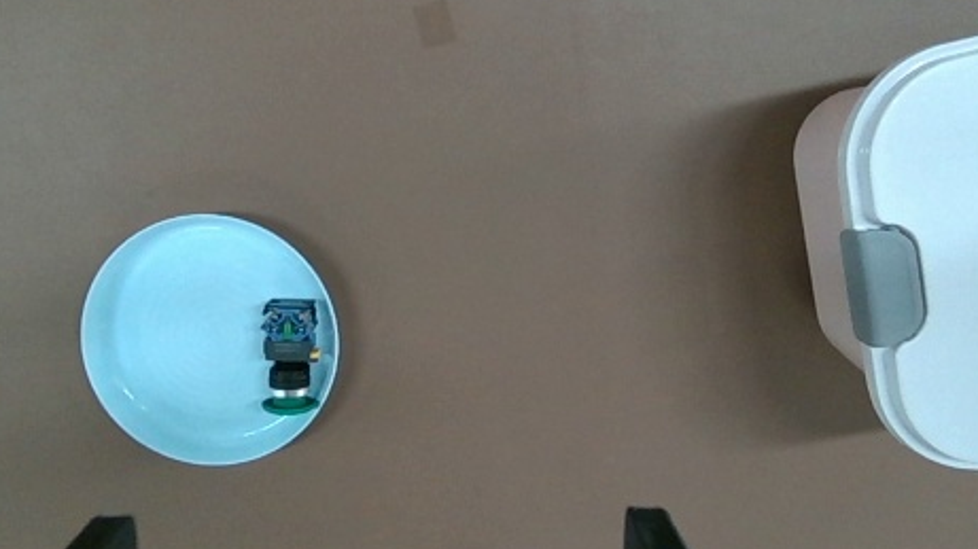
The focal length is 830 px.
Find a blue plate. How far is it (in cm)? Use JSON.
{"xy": [179, 369], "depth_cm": 60.0}
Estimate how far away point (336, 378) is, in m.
0.603
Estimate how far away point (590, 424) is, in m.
0.602
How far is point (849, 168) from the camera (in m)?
0.433
